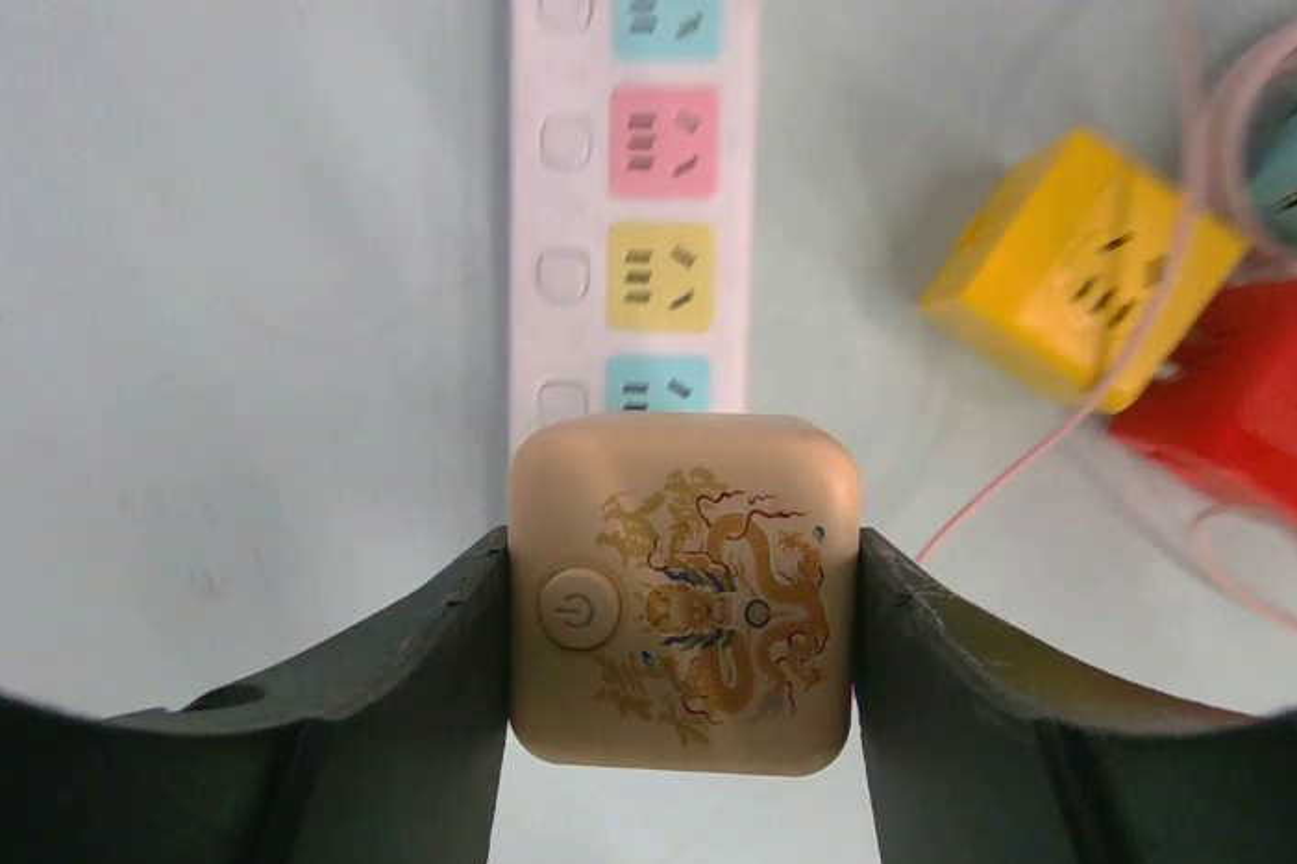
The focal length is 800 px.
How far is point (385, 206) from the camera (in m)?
0.284
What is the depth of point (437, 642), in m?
0.092
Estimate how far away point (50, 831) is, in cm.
4.1
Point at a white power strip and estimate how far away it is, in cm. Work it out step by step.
Location: (637, 69)
Edge pixels: (512, 224), (752, 226)
Size in the image = √((752 − 512)² + (226 − 224)²) = 240 px
Actual size ≈ 7.6 cm
Distance = focal length × actual size / size in the image = 800 × 7.6 / 240 = 25.3 cm
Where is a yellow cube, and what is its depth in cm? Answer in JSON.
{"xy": [1038, 291], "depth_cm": 22.1}
